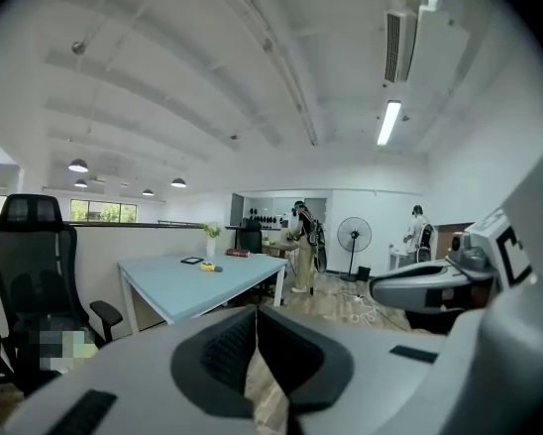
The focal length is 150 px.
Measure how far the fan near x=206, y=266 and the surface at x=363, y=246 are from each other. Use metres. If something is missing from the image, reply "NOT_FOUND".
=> 3.31
